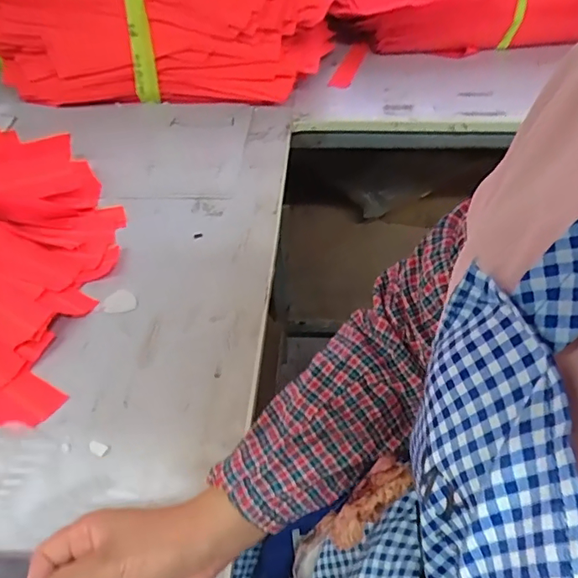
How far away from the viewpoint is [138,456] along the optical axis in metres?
0.471

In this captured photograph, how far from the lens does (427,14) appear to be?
44.58 inches

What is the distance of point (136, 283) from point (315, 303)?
3.043 feet

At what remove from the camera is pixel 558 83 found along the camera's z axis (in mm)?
229

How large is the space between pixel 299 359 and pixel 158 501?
1.089 m

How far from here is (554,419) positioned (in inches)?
6.64

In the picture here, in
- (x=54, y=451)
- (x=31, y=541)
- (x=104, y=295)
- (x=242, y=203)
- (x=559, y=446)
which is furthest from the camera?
(x=242, y=203)

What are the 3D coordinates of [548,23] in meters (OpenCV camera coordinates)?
(0.584, -0.594, 1.178)

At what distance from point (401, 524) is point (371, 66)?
107.2cm

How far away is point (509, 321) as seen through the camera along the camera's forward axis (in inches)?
7.77

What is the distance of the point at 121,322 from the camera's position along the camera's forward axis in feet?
1.979

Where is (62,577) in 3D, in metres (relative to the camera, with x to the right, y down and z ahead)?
(-0.141, 0.180, 0.297)

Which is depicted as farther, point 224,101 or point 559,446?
point 224,101

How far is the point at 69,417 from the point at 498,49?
47.06 inches

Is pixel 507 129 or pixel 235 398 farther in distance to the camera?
pixel 507 129

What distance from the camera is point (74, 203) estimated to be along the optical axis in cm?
76.3

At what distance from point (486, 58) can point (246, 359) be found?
97.9 cm

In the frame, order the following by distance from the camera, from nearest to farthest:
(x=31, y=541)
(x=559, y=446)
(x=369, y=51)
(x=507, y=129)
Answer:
(x=559, y=446)
(x=31, y=541)
(x=507, y=129)
(x=369, y=51)

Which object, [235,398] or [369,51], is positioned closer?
[235,398]

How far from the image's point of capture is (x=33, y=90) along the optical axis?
1.040m

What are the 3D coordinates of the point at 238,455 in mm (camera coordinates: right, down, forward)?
(-36, 120, 352)

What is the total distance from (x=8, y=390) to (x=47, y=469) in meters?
0.116

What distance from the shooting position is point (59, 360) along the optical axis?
1.841ft
